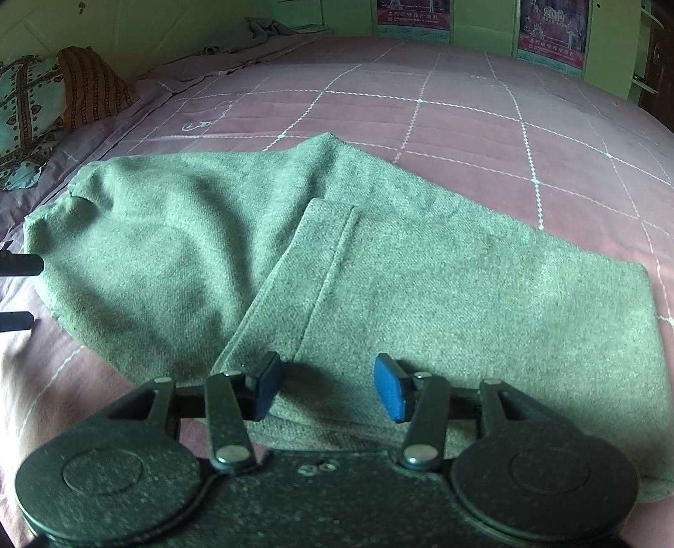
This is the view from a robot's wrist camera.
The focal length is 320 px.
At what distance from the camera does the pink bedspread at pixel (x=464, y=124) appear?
37.5 cm.
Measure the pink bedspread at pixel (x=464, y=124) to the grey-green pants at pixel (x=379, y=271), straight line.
30.0 cm.
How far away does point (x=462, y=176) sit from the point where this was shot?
29.5 cm.
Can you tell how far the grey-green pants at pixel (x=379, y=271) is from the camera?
20.6 cm.
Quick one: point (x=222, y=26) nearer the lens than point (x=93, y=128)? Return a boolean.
False
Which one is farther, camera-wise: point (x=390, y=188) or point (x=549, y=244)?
Point (x=390, y=188).
